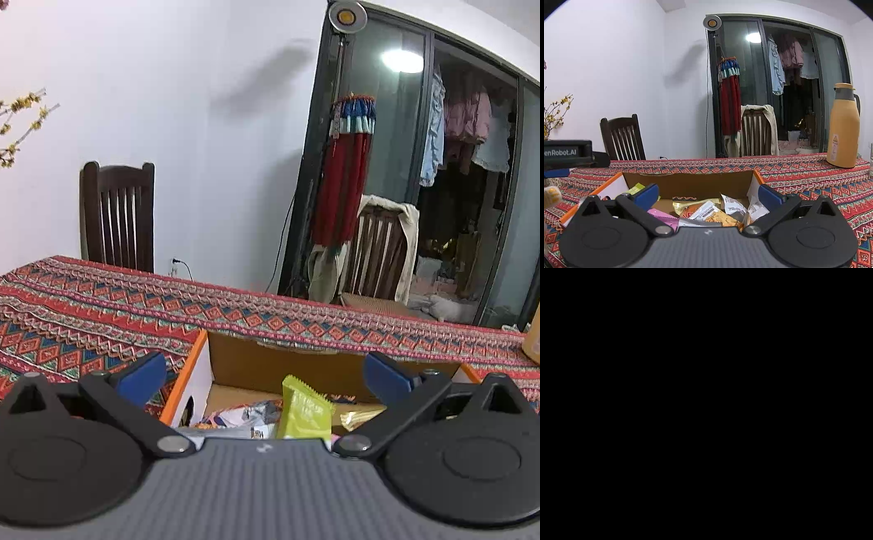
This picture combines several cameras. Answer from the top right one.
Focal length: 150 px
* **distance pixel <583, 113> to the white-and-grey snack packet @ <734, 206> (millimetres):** 868
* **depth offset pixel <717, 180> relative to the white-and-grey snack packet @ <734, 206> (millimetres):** 91
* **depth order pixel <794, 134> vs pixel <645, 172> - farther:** pixel <794, 134>
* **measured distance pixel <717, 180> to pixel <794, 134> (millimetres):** 3594
